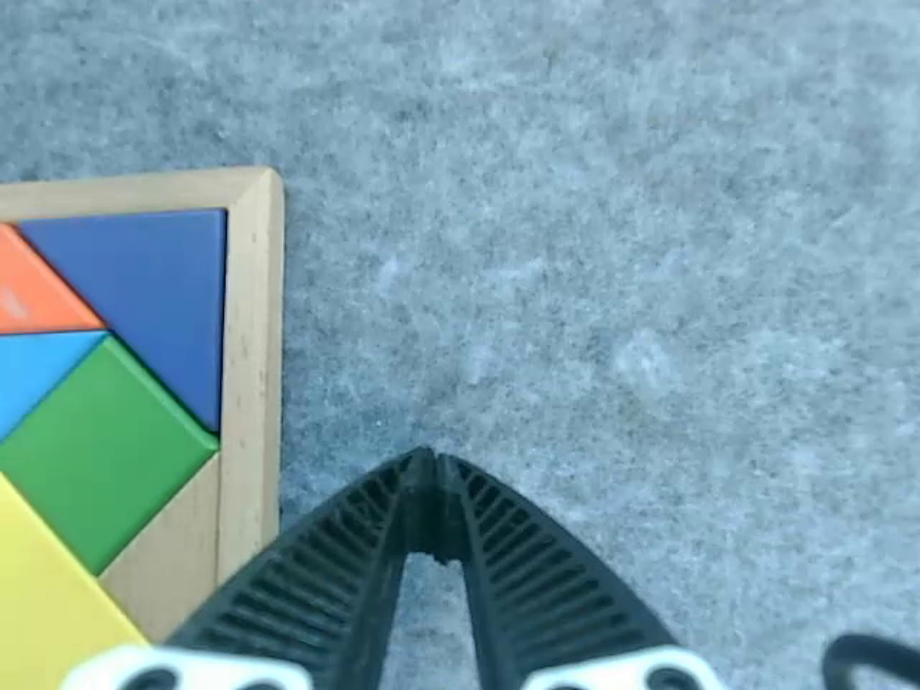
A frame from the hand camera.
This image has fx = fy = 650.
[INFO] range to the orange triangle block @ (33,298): 14.0 cm
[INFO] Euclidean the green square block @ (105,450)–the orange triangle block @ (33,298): 3.8 cm
